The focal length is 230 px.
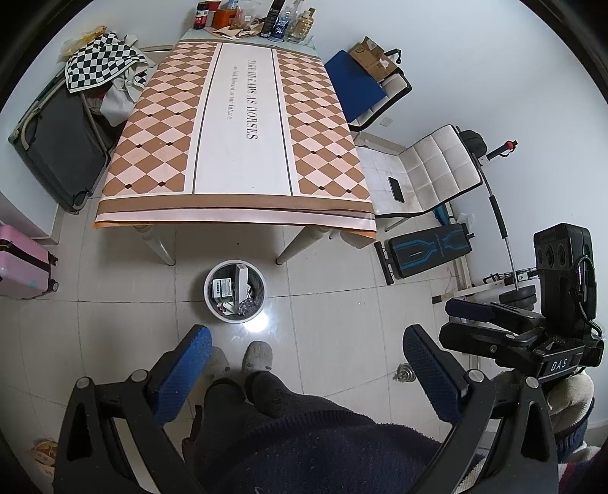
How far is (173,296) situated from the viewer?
37.52 inches

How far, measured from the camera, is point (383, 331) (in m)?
1.349

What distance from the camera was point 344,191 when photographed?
0.577 meters

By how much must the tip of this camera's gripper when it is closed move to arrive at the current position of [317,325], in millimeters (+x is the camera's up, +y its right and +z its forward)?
(-323, 59, 1062)

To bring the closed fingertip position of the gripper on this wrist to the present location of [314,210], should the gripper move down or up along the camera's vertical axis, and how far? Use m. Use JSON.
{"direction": "up", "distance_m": 0.143}

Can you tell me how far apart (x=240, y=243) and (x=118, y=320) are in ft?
2.446

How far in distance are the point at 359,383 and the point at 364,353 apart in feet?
0.613

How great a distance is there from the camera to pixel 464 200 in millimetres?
1763

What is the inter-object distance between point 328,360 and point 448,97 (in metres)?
2.042

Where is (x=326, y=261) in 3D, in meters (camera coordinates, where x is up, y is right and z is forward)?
(-0.022, 0.115, 1.322)

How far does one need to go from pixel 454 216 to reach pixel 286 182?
2.004 metres

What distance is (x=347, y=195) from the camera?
57.7 cm

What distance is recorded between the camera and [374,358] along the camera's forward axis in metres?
1.271

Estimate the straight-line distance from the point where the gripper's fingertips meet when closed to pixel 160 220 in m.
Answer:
0.408

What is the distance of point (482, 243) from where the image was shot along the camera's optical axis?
1645 millimetres

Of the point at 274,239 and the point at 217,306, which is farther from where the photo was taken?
the point at 274,239

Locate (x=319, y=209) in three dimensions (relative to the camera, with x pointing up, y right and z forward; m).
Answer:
(0.111, 0.031, 0.536)

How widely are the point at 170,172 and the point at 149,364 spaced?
892mm

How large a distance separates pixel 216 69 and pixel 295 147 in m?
0.441

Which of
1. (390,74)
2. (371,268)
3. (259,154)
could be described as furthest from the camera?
(371,268)

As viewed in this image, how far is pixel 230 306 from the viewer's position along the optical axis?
3.037 feet

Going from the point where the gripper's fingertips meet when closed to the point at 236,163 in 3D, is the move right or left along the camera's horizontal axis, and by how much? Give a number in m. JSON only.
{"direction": "left", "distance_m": 0.159}

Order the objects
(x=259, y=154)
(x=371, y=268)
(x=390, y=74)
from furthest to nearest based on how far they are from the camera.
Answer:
1. (x=371, y=268)
2. (x=390, y=74)
3. (x=259, y=154)

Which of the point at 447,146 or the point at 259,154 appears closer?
the point at 259,154

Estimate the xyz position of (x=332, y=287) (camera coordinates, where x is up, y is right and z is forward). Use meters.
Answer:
(-0.167, 0.145, 1.290)

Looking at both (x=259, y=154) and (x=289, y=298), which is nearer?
(x=259, y=154)

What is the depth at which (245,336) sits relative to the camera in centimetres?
103.5
